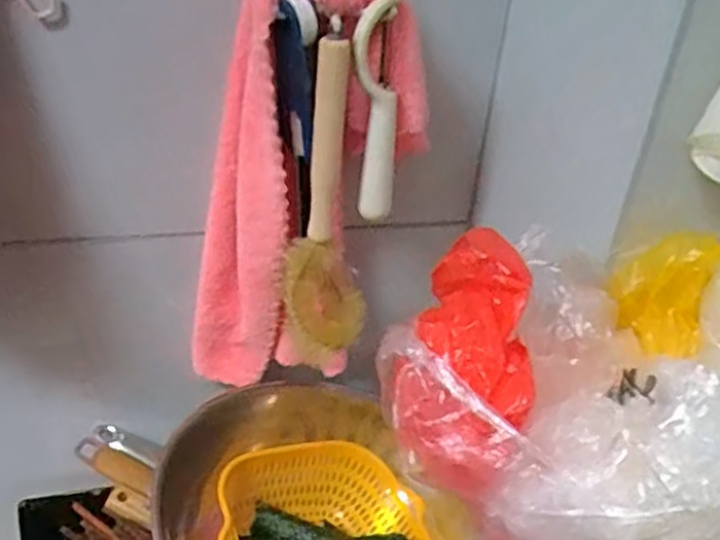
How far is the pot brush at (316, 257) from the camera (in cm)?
51.5
